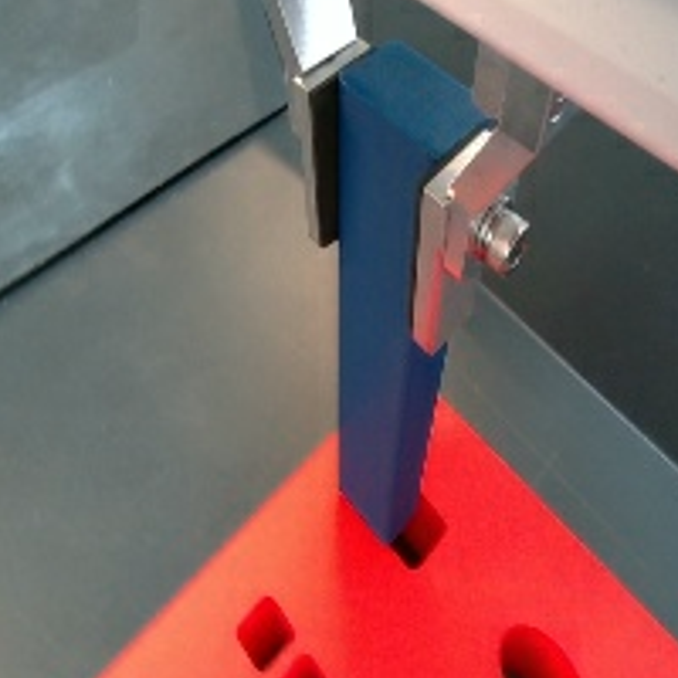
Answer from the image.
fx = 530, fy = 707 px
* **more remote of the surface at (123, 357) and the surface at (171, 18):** the surface at (171, 18)
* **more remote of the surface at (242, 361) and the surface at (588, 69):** the surface at (242, 361)
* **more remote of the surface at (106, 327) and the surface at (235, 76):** the surface at (235, 76)
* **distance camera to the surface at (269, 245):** 39.8 cm
